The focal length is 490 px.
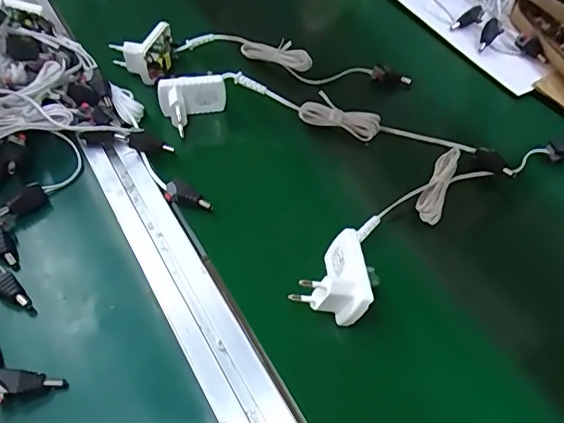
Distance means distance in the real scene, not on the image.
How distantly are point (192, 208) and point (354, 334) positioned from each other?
7.57 inches

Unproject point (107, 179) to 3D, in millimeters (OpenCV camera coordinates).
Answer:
(-149, -28, 421)

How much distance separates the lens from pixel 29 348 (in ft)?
1.05

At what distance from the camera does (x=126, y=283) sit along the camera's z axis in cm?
34.0

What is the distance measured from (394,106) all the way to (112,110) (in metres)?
0.29

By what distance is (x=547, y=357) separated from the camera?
931mm

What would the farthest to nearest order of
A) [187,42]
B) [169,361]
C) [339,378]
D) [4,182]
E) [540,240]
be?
[540,240] → [187,42] → [339,378] → [4,182] → [169,361]

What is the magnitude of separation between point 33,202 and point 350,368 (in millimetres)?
308

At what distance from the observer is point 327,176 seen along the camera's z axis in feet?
1.63

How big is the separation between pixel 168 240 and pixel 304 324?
154 mm

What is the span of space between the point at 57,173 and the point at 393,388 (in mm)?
355

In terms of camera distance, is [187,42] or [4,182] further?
[187,42]

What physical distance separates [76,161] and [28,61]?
0.11 meters

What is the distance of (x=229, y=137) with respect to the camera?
0.49 m

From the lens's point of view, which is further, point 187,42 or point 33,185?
point 187,42

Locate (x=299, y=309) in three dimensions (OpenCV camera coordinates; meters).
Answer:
(0.016, 0.090, 0.452)

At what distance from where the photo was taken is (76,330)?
327 millimetres

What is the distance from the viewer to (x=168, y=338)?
326mm

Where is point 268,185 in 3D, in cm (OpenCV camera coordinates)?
(-1.4, -2.6, 50.6)

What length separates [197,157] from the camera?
1.528 feet

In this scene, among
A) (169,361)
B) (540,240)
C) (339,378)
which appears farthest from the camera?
(540,240)

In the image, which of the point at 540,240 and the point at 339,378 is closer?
the point at 339,378

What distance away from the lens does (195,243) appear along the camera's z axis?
1.223ft
